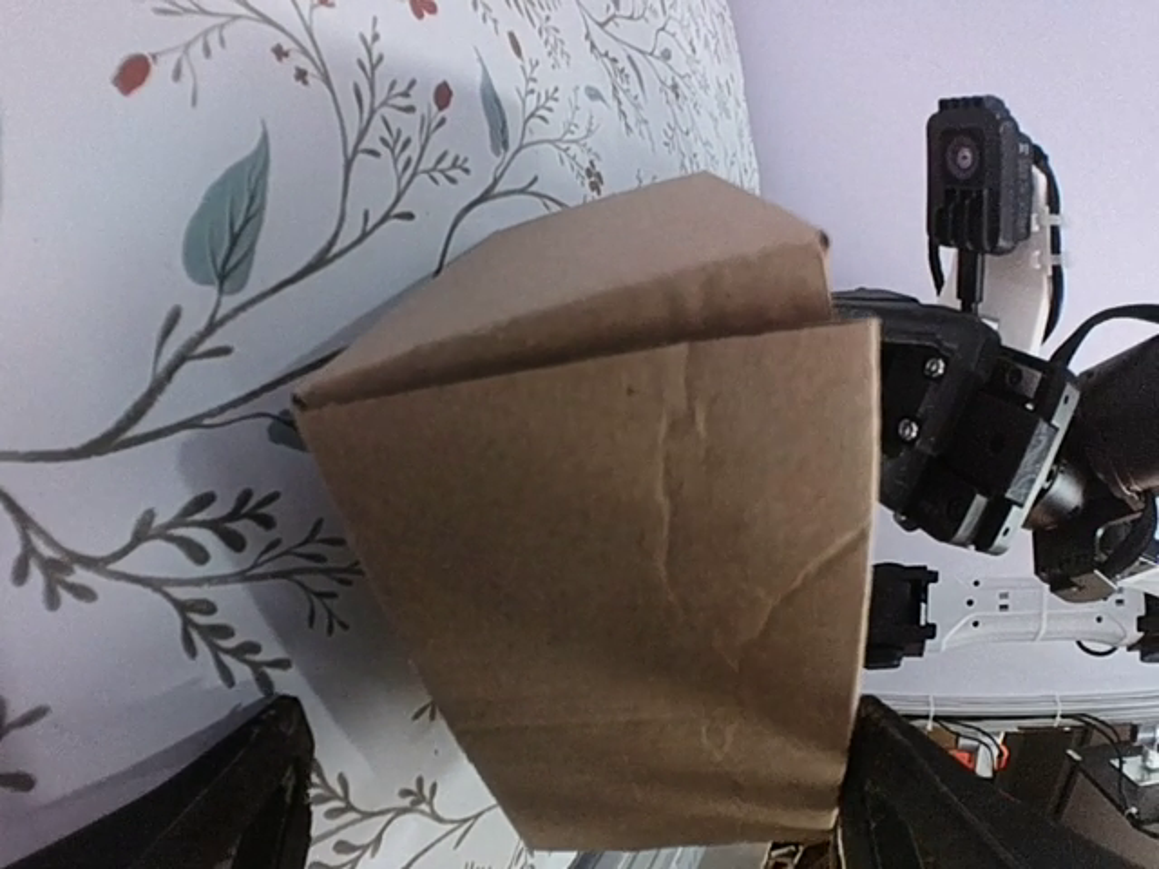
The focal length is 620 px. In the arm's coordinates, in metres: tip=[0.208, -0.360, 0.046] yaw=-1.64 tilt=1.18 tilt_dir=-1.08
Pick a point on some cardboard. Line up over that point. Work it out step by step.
Cardboard: pixel (598, 448)
Going straight down, the gripper lands at: (576, 745)
Error right in the picture ≈ -0.031 m, ignoring height (the point only appears right of the landing spot because of the viewpoint)
Error up in the picture ≈ 0.048 m
Picture right, in the arm's axes = (cos(yaw), sin(yaw)) = (cos(-1.64), sin(-1.64)) = (-0.069, -0.998)
Picture up, in the arm's axes = (-sin(yaw), cos(yaw)) = (0.998, -0.069)
Move = error right × picture right + error up × picture up = -0.031 × (-0.069, -0.998) + 0.048 × (0.998, -0.069) = (0.050, 0.028) m
New position = tip + move = (0.208, -0.360) + (0.050, 0.028) = (0.258, -0.332) m
Length of the move = √(0.050² + 0.028²) = 0.057 m
Lined up to begin with (within 0.02 m)? 0.057 ≥ 0.02, so no
